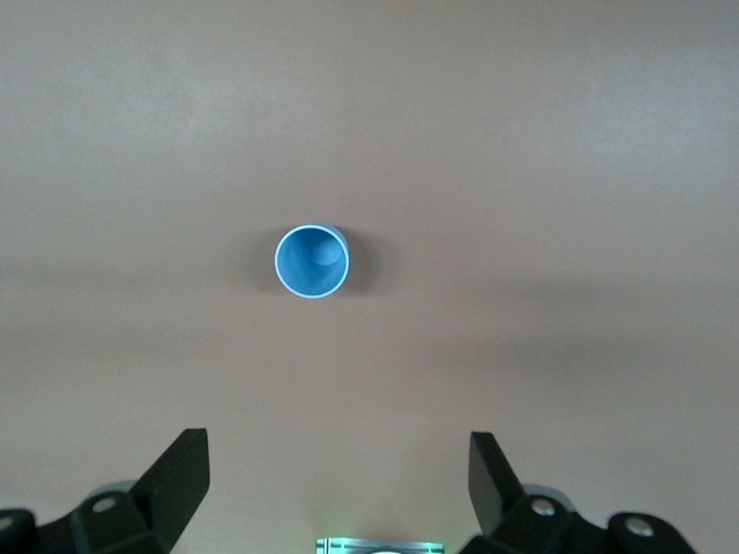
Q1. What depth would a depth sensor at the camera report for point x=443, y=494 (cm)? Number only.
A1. 65.4

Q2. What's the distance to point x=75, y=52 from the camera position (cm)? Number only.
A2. 52.3

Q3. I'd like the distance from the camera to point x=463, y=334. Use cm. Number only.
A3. 59.7

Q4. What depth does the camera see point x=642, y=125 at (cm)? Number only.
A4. 53.2

